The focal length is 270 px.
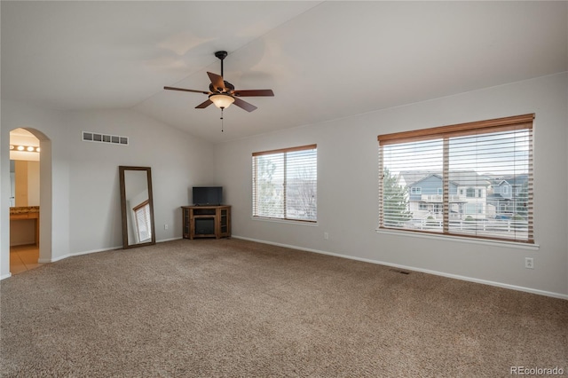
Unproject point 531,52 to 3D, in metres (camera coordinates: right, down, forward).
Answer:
(2.61, -1.44, 2.86)

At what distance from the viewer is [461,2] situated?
2.38 metres

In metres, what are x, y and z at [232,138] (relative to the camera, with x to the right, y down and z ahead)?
(-1.33, -1.31, 7.04)

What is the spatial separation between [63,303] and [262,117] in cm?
420

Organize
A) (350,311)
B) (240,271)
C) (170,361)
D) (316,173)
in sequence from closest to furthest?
(170,361), (350,311), (240,271), (316,173)

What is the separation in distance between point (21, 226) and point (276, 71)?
268 inches

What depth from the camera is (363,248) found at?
187 inches

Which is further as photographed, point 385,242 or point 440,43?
point 385,242

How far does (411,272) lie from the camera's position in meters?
4.08

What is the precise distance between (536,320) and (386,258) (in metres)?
2.01

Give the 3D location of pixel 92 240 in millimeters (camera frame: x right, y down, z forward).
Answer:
(-3895, 1057, 5504)

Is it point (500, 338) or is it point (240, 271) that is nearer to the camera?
point (500, 338)

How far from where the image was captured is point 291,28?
2924 mm

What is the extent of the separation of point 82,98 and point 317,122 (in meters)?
4.14

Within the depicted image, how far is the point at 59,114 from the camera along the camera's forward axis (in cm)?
496

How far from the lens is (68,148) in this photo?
16.9 ft

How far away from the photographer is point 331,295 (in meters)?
3.25

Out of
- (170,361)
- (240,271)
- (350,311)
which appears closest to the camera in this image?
(170,361)

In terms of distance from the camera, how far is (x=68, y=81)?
374 centimetres

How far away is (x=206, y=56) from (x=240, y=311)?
3114 mm

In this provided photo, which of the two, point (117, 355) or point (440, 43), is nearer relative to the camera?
point (117, 355)

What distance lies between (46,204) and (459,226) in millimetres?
6811

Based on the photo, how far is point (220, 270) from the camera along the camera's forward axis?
429cm
